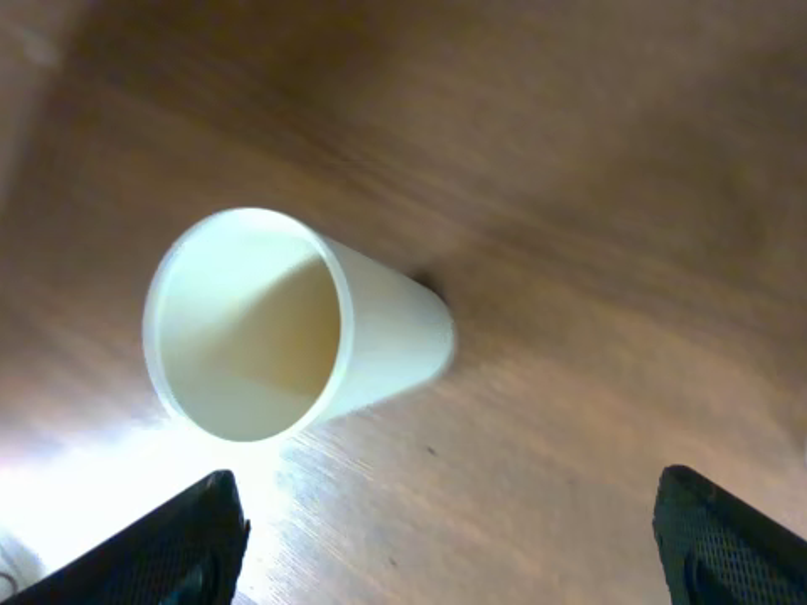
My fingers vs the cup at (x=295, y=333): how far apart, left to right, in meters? Best guess: 0.085 meters left.
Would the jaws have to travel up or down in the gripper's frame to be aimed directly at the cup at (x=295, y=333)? You'd move down.
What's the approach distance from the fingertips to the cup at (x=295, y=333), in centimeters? Approximately 18.3 centimeters.
